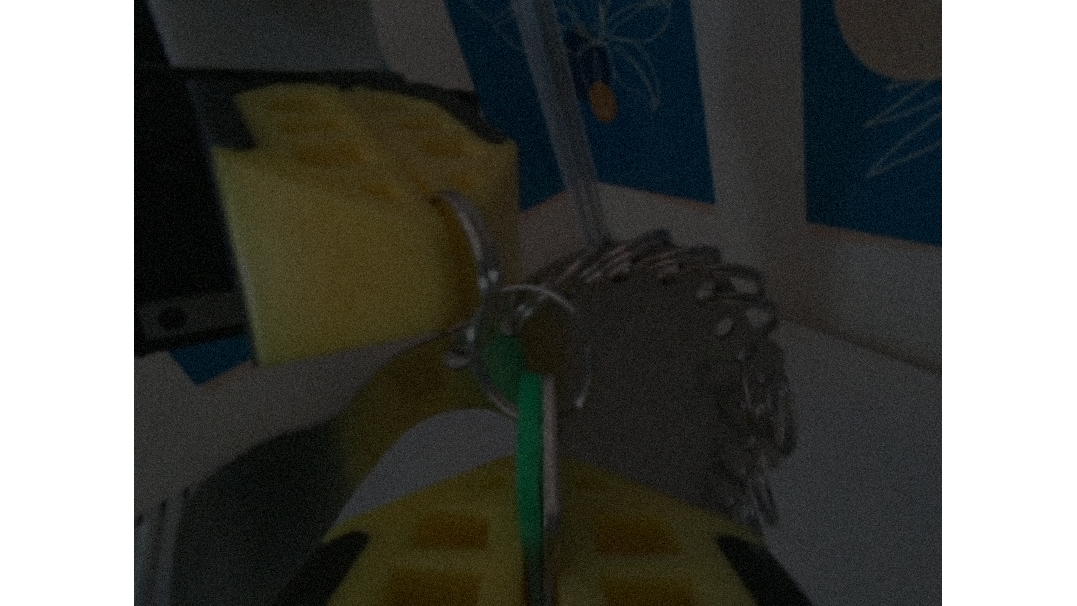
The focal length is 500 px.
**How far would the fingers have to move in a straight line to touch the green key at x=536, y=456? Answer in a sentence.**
The separation between the fingertips and the green key at x=536, y=456 measures 4 centimeters.

